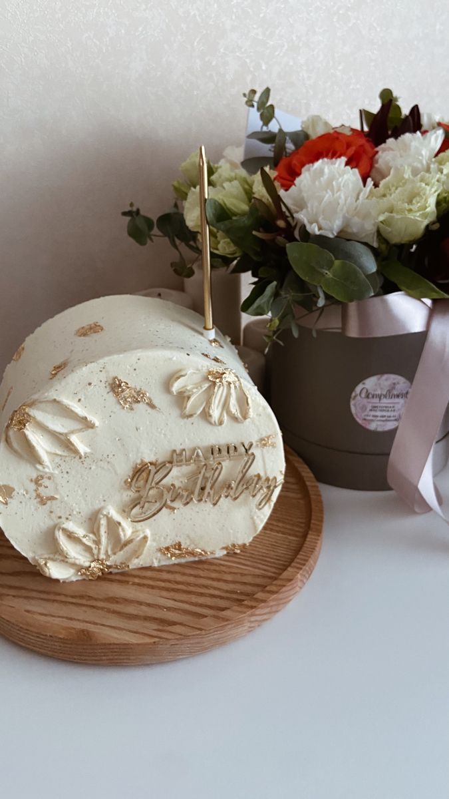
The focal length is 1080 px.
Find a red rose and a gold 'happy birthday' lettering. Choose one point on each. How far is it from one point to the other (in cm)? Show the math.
Red rose: at (328, 149), depth ≈ 76.3 cm
Gold 'happy birthday' lettering: at (198, 481), depth ≈ 75.8 cm
Difference in the image plane ≈ 25.2 cm
Depth difference = 76.3 - 75.8 = 0.5 cm
Total distance = √(difference in the image plane² + depth difference²) = √(25.2² + 0.5²) = 25.2 cm
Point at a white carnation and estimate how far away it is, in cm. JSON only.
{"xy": [333, 201], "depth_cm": 72.1}
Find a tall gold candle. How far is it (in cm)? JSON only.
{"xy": [205, 244], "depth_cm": 74.8}
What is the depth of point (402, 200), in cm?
73.5
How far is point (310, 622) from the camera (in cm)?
75.4
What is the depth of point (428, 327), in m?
0.79
